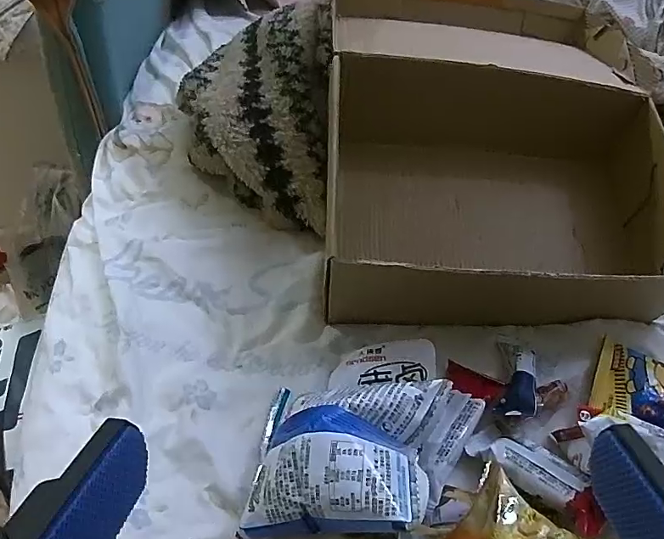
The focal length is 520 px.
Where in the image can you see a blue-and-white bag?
(343, 470)

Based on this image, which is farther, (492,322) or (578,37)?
(578,37)

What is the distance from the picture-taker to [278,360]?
1.151 ft

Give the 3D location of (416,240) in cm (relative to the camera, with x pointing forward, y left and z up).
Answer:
(42.0, -6.8, 2.4)

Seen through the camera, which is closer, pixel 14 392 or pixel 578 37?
pixel 578 37

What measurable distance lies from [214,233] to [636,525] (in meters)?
0.403

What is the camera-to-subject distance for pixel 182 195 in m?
0.481

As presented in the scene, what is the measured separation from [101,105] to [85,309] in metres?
0.295

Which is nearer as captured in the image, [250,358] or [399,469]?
[399,469]

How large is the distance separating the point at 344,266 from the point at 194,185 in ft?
0.818

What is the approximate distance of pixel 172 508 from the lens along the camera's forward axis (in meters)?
0.269

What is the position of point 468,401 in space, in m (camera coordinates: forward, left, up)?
(0.311, -0.084, -0.083)

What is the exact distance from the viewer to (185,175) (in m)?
0.502

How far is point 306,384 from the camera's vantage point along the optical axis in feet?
1.107

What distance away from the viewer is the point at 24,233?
2.917 feet

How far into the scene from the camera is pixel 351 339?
368mm

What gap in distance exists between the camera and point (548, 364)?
0.349 meters

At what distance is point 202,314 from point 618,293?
0.299 meters
